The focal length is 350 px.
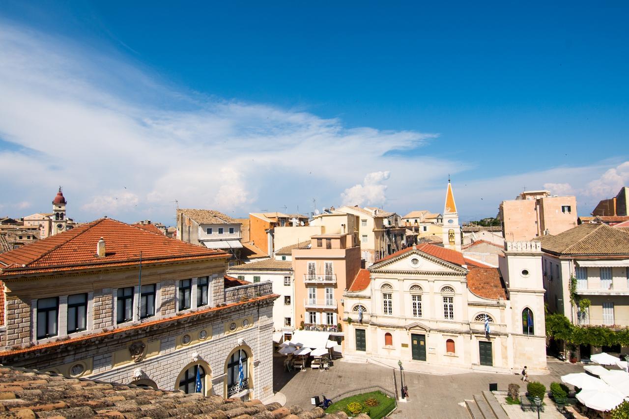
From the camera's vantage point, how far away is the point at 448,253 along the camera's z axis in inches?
1420

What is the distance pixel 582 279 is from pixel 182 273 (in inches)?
1238

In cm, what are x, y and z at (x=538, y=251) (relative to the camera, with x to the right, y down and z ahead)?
(1834, 341, 2897)

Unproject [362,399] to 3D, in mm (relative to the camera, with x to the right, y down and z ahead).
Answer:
(3327, 13039, 24359)

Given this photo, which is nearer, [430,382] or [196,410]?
[196,410]

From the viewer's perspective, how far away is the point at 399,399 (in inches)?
1009

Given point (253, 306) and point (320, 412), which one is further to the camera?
point (253, 306)

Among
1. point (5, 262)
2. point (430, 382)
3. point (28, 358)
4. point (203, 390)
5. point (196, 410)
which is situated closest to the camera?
point (196, 410)

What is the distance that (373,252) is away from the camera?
51.5m

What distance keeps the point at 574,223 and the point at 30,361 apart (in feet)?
181

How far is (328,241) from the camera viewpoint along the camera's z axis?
3716 centimetres

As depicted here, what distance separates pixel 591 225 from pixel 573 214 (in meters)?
12.9

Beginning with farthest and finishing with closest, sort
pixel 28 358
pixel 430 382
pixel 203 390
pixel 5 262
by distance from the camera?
1. pixel 430 382
2. pixel 203 390
3. pixel 5 262
4. pixel 28 358

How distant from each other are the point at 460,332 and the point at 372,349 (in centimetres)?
798

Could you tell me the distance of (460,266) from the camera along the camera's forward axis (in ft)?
99.2

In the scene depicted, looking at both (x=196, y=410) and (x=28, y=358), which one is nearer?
(x=196, y=410)

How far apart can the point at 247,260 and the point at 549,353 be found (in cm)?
3594

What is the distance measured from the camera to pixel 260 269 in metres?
38.6

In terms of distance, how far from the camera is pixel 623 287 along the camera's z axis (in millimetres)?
28547

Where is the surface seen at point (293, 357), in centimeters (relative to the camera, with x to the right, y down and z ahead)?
(-194, 1341, 3212)

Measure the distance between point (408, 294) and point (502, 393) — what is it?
396 inches

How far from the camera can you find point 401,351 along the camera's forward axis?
106 ft

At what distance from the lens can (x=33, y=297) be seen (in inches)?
523
